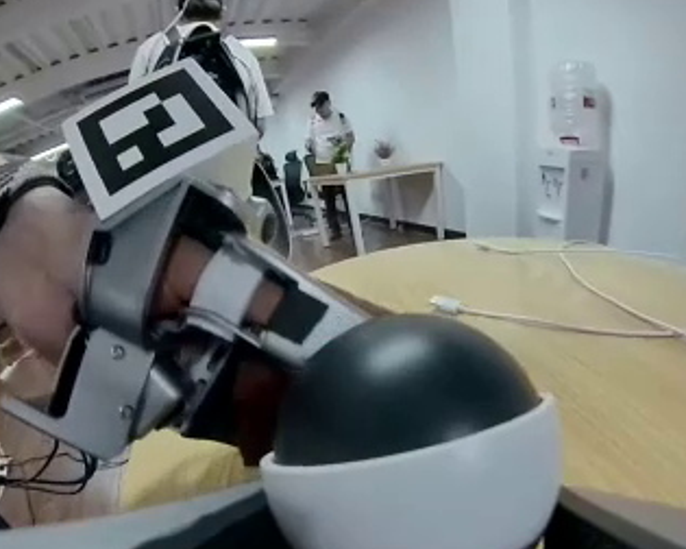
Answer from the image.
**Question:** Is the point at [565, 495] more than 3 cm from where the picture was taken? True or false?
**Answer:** True

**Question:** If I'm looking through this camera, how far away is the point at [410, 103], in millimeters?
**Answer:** 2842 mm

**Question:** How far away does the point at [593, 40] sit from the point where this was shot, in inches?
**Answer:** 50.2 in

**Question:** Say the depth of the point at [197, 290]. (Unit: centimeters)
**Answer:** 11.8 cm

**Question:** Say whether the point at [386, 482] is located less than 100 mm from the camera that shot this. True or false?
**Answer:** True

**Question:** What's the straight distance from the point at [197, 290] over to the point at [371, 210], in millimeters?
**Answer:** 4279 mm

